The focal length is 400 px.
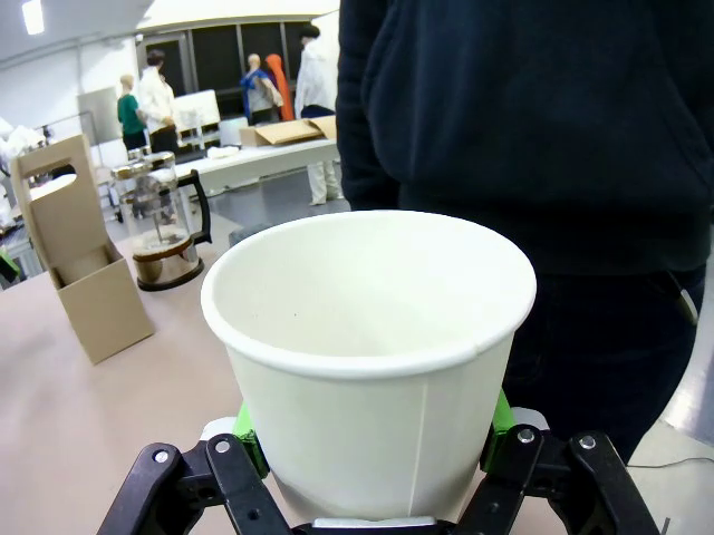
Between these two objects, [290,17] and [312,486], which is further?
[290,17]

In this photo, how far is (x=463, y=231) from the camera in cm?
12.0

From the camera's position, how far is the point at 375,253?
5.35 inches

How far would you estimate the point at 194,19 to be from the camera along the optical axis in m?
4.696

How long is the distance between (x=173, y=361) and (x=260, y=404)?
0.314m

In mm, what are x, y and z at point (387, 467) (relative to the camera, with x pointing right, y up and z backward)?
(7, -41, -81)

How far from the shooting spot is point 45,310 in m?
0.480

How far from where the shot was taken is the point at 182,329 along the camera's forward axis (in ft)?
1.327

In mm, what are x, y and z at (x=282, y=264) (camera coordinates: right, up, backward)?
(-23, 4, -125)

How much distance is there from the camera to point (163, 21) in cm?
445.6

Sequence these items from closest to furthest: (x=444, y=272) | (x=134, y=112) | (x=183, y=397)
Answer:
(x=444, y=272) → (x=183, y=397) → (x=134, y=112)

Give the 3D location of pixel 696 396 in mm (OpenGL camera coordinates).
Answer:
(1319, -458, -1126)

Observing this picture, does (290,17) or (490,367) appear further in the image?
(290,17)

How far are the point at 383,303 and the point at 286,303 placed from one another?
0.112ft

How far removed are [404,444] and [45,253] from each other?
0.443 metres

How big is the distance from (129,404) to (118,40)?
6294 mm

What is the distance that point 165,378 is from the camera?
0.333 metres

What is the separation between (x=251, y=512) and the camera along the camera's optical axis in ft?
0.242

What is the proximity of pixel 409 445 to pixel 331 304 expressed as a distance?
2.65 inches

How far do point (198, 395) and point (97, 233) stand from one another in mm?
242

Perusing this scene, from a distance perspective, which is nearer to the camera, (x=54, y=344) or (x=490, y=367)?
(x=490, y=367)

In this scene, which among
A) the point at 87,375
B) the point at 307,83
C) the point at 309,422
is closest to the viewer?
the point at 309,422

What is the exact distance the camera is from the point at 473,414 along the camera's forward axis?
0.270 ft
